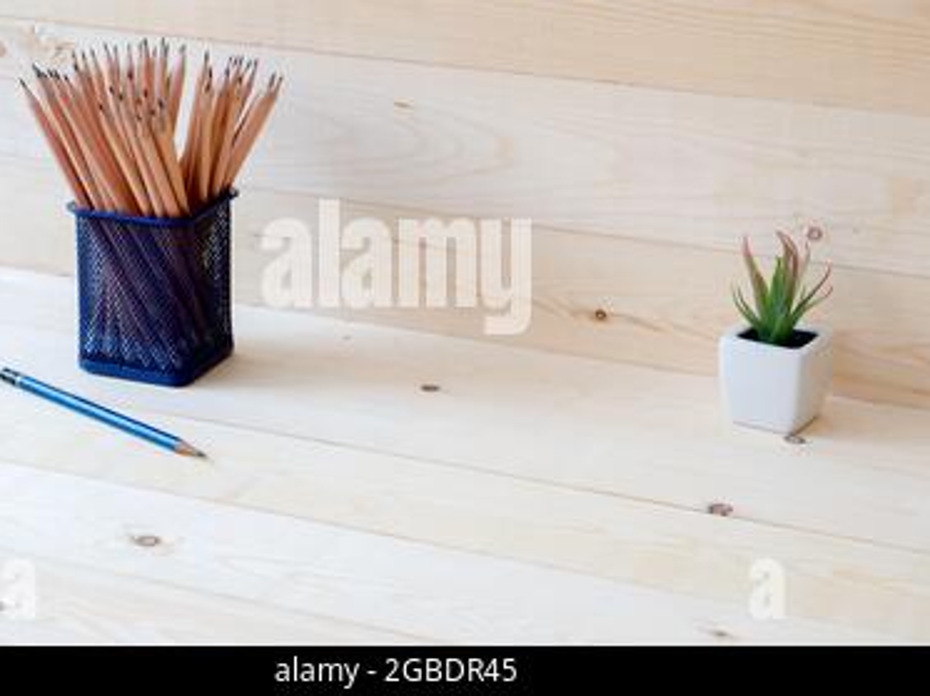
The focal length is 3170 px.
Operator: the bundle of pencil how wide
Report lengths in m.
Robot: 0.13 meters.
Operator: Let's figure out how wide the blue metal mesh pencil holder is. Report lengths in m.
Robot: 0.09 meters.
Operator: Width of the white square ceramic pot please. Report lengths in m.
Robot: 0.06 meters.
